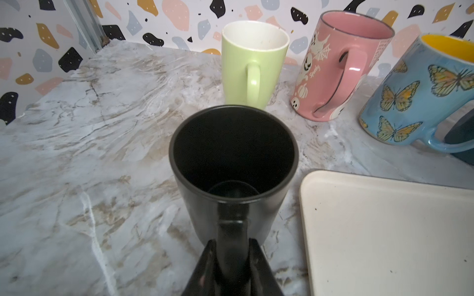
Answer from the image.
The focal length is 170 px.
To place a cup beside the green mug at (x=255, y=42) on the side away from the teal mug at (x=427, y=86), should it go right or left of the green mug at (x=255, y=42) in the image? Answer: Left
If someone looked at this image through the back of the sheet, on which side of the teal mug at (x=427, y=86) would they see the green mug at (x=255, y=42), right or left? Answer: Right
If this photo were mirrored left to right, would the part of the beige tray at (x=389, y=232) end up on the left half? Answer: Yes
